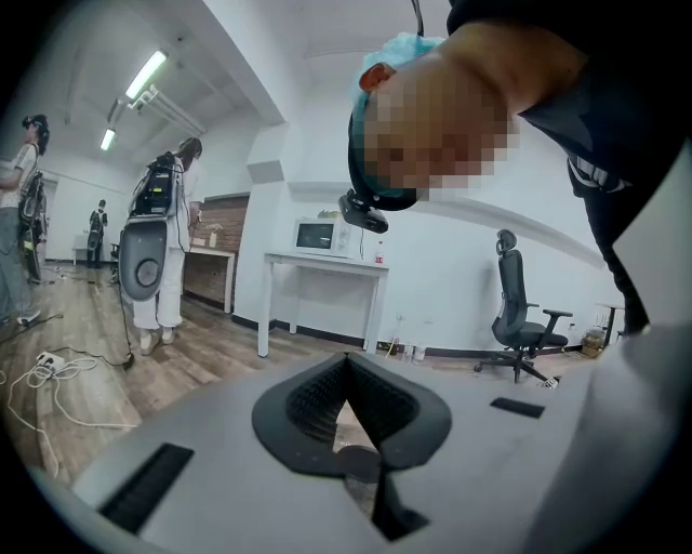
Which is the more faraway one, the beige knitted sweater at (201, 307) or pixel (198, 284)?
Not in the image.
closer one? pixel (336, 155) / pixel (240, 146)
Pixel (336, 155).
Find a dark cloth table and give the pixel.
Dark cloth table not visible.
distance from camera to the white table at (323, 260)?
0.94 m.
